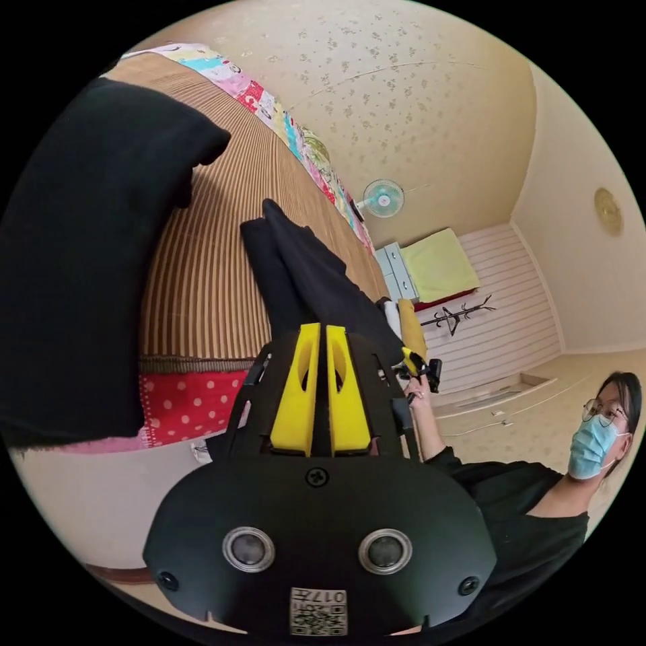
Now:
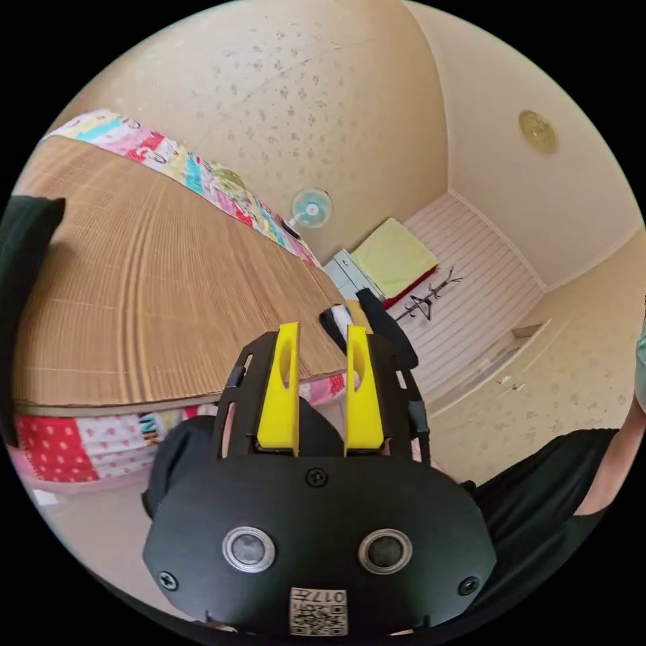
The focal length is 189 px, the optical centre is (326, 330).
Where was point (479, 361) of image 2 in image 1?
[481, 389]
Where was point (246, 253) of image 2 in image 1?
[334, 233]
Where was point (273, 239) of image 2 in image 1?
[346, 219]
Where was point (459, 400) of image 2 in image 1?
[452, 415]
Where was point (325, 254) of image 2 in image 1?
[378, 241]
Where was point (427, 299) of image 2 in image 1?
[457, 315]
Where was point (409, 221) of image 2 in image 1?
[465, 236]
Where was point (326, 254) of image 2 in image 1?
[379, 242]
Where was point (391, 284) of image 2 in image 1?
[429, 291]
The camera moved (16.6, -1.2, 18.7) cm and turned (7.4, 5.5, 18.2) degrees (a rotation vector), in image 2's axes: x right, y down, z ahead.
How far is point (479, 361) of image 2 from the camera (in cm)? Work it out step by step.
Match in image 1: (481, 389)
Lens distortion: too large to triangulate
Depth ~ 256.4 cm
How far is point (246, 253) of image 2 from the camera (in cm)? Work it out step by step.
Match in image 1: (334, 233)
Lens distortion: too large to triangulate
Depth ~ 73.1 cm
